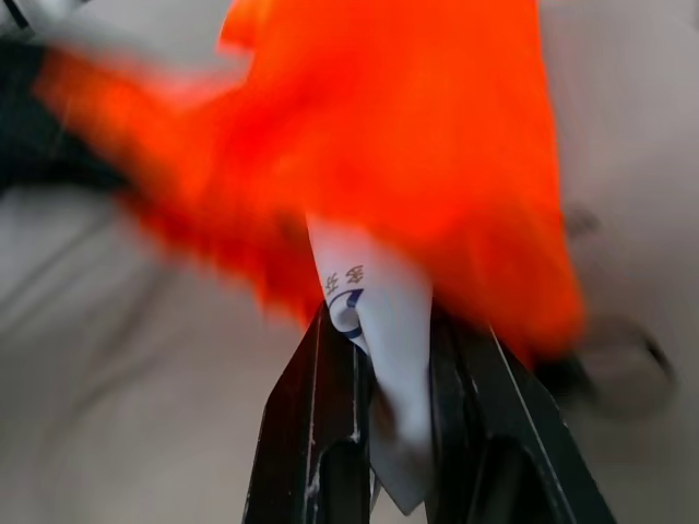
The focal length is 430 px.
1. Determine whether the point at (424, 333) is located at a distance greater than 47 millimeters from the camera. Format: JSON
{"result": true}
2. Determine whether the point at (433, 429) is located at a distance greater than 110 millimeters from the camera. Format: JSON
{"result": false}
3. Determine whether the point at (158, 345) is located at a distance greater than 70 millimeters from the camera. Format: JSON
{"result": true}
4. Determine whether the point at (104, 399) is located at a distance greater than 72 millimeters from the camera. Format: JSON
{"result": true}
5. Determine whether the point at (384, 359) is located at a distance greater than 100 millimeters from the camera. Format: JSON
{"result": false}
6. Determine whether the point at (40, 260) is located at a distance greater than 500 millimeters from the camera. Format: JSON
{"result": false}
